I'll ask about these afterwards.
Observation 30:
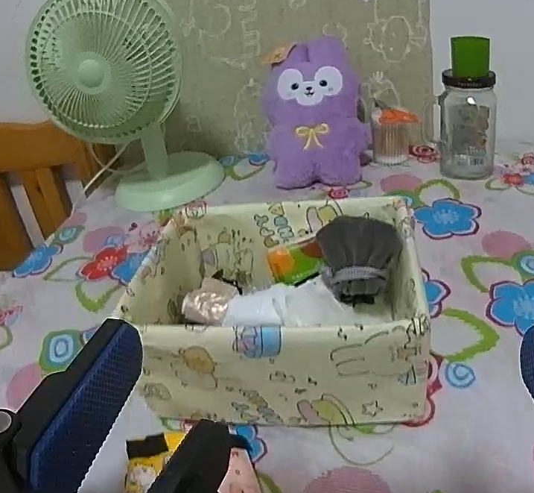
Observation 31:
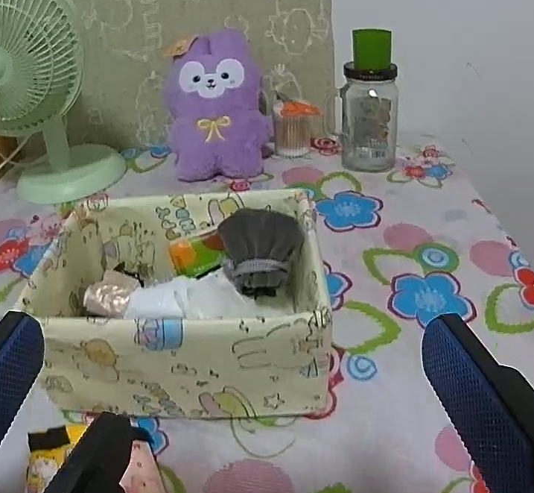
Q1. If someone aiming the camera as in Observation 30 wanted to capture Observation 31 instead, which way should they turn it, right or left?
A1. Right

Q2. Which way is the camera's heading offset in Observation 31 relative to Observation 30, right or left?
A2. Right

